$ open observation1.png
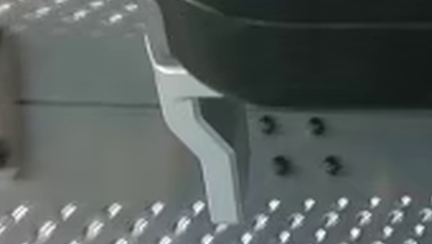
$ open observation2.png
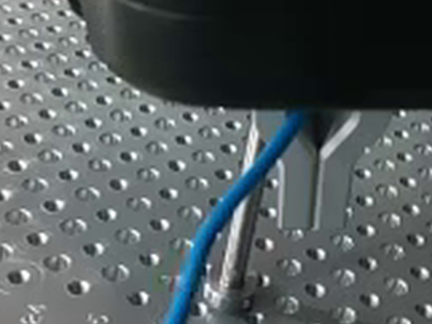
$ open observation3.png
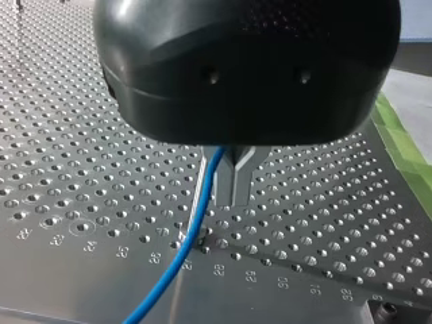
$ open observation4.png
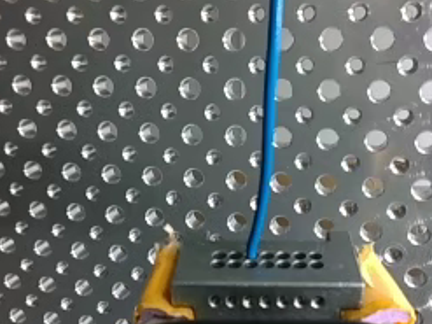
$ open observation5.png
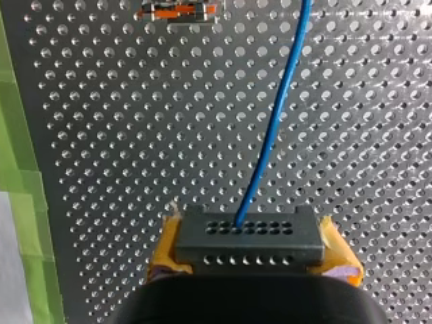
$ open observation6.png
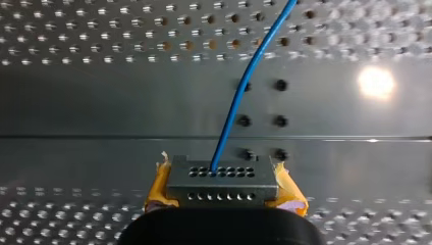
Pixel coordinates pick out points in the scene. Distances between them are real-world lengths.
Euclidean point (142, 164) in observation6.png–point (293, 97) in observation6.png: 14.8 cm
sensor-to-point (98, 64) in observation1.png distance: 43.2 cm
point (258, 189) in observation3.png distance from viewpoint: 33.6 cm
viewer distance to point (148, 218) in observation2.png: 30.8 cm
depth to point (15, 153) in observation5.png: 43.6 cm
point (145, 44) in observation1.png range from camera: 45.4 cm
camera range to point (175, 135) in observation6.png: 27.6 cm
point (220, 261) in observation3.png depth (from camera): 25.7 cm
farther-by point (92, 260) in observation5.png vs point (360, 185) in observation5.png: 7.4 cm
